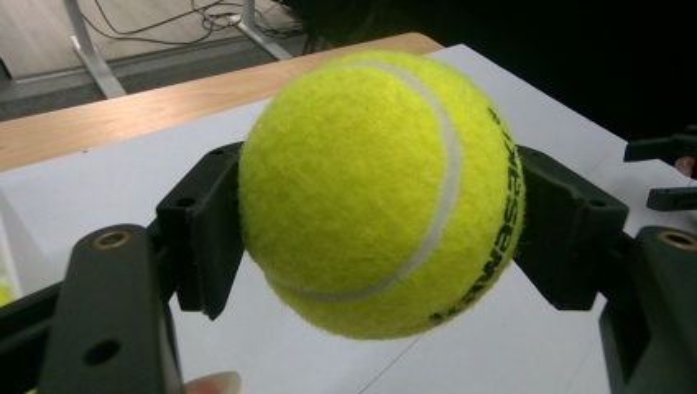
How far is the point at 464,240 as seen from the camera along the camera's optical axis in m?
0.07

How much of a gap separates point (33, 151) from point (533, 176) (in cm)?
41.3

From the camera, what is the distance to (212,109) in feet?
1.38

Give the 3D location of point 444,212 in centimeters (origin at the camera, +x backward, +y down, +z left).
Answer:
(-6.7, 0.3, -1.8)

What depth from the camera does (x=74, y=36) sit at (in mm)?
1584

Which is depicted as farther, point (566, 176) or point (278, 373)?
point (278, 373)

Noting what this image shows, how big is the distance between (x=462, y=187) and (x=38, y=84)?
185.4 centimetres

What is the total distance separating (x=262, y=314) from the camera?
0.24 m

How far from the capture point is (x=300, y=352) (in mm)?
229

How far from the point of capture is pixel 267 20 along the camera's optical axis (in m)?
2.14

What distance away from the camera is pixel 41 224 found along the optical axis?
25.7 cm

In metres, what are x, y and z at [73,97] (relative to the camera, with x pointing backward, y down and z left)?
(-1.368, -0.386, 1.066)

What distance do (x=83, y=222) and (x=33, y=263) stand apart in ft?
0.30

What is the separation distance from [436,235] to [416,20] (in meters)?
1.61

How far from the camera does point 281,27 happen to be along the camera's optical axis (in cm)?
211.1

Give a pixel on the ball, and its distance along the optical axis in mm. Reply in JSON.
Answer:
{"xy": [382, 192], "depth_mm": 66}

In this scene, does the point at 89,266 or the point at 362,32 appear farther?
the point at 362,32
